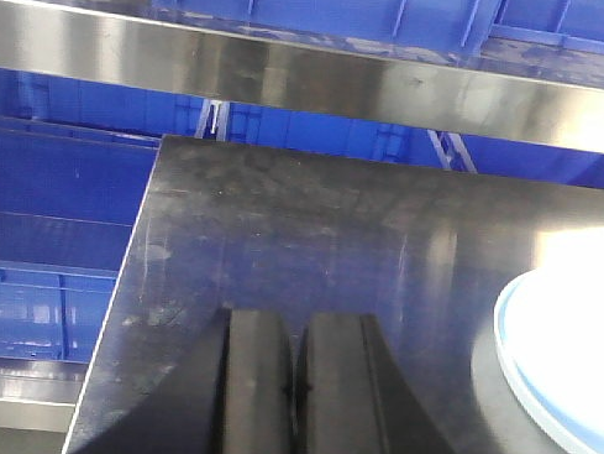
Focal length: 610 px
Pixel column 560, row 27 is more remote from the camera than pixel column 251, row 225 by 208 millimetres.
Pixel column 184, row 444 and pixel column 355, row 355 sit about 35 millimetres from each other.
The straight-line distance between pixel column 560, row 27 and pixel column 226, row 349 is 683 millimetres.
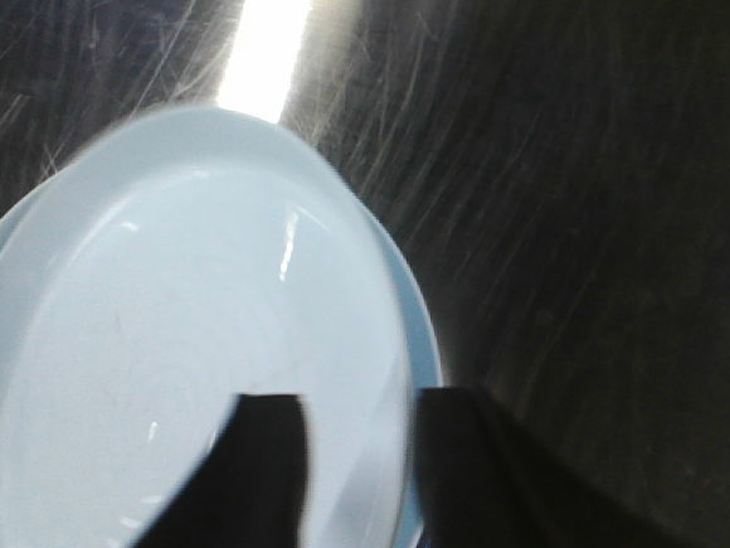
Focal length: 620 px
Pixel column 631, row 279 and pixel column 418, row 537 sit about 108 millimetres from each other.
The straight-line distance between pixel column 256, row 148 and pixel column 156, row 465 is 110 millimetres.
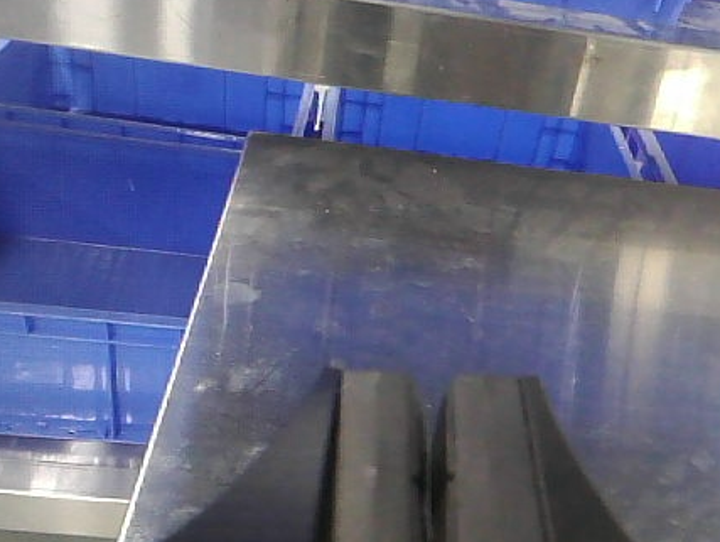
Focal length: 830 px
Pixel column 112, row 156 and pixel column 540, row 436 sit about 1021 millimetres from each other.
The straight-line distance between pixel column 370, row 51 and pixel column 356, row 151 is 71 millimetres.
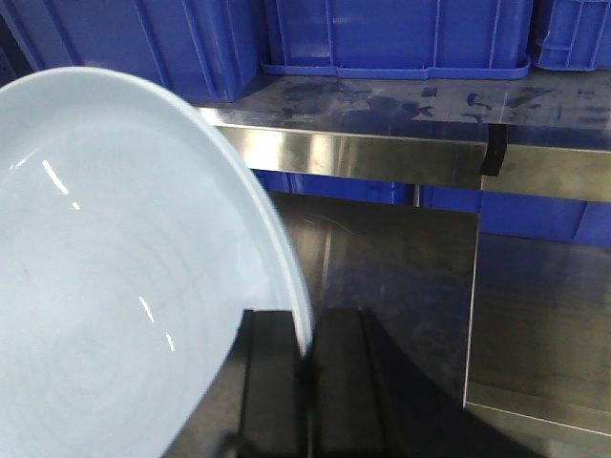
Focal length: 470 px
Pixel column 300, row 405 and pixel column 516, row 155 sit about 439 millimetres from each other.
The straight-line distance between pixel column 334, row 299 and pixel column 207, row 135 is 365 millimetres.
